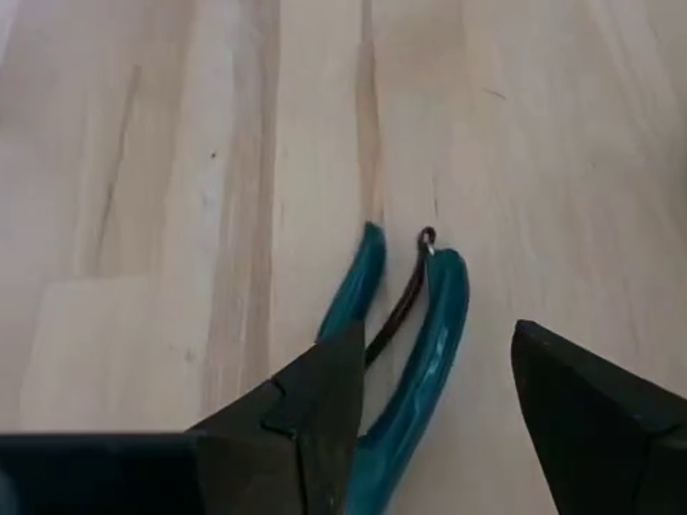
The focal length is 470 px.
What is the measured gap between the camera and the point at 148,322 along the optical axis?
7.53 inches

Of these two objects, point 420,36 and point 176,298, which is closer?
point 176,298

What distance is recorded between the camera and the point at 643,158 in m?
0.194

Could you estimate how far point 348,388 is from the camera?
0.084 metres

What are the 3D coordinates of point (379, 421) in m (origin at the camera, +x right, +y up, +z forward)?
(0.012, -0.054, 0.151)

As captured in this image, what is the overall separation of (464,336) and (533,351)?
0.287 feet

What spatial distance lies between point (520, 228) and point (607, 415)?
135 mm

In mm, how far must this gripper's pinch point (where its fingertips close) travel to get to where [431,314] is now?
56

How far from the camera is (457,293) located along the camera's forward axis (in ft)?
0.536

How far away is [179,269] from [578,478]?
0.169m

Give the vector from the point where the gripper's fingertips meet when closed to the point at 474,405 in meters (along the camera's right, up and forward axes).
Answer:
(0.026, -0.035, 0.057)

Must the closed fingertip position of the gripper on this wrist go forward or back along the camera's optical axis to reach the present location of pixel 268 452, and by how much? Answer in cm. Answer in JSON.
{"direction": "back", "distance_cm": 5.8}

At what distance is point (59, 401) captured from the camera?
0.602 feet

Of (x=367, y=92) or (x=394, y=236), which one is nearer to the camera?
(x=394, y=236)

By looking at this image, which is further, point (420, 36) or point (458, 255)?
point (420, 36)

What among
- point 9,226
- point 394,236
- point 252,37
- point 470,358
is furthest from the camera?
point 252,37

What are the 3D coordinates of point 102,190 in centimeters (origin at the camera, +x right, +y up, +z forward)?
(-10.7, 3.0, 21.8)

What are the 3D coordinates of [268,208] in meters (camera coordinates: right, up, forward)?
(-0.032, 0.021, 0.205)

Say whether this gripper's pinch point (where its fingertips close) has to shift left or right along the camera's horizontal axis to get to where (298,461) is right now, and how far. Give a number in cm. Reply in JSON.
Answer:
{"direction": "left", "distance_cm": 2.8}

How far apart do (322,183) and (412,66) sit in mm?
79

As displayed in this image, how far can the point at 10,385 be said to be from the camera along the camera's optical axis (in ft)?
0.617

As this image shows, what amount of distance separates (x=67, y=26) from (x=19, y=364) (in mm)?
181

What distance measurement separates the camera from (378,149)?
0.211 metres

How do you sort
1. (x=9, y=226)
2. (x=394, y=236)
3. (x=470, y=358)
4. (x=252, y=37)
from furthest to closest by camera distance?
(x=252, y=37)
(x=9, y=226)
(x=394, y=236)
(x=470, y=358)

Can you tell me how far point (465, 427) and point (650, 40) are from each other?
0.697 ft

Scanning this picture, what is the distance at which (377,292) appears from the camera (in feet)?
0.606

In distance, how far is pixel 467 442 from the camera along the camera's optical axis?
0.160 meters
